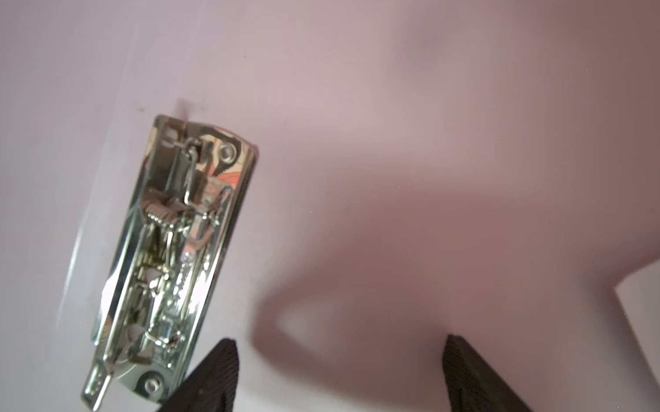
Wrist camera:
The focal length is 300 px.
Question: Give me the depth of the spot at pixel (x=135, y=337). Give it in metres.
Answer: Roughly 0.111 m

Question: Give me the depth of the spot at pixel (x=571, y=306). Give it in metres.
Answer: Roughly 0.090 m

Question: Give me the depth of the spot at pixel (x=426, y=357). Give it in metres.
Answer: Roughly 0.099 m

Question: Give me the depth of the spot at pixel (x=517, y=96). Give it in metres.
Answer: Roughly 0.083 m

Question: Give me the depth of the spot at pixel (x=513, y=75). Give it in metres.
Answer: Roughly 0.083 m

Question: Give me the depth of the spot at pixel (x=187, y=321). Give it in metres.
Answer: Roughly 0.109 m

